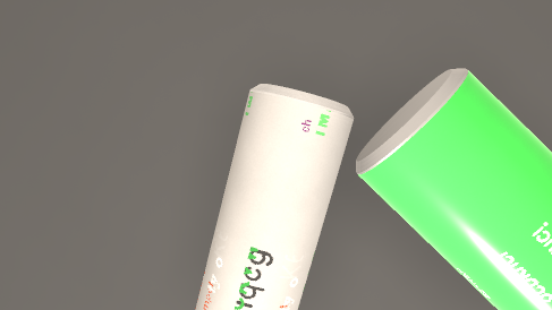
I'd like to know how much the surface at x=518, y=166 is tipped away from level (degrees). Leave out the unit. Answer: 22
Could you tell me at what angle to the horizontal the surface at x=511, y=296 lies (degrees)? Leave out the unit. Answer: 50
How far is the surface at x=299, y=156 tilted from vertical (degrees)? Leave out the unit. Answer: 75
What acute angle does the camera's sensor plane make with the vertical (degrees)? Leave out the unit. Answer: 83
